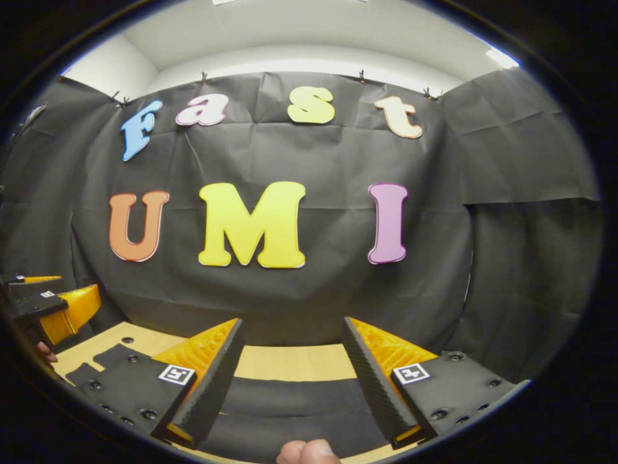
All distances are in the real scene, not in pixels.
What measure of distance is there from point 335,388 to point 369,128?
108.8 centimetres

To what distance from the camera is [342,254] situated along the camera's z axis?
27.16 inches

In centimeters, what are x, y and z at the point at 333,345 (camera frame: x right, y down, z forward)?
(9.7, 47.0, 65.0)

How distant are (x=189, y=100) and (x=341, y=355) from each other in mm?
1404

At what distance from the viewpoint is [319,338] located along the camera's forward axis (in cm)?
66.4

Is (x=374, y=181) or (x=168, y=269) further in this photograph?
(x=374, y=181)

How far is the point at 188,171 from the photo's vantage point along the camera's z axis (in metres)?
0.669

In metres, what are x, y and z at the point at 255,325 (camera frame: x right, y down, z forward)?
(-0.183, 0.369, 0.638)

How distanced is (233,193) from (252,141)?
0.256m

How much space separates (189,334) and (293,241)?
0.591 metres

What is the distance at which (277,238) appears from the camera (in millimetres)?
677

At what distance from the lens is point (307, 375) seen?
466mm

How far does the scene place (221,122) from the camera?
27.80 inches

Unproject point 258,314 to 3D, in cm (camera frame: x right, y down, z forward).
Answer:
(-16.9, 31.9, 64.2)

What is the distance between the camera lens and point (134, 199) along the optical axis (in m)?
0.624

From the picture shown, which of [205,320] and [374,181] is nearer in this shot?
[205,320]

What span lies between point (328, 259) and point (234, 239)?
12.88 inches

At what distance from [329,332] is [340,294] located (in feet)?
0.559

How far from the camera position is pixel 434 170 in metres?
0.787

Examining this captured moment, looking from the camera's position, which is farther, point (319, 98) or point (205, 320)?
point (319, 98)

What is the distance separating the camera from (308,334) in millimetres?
660
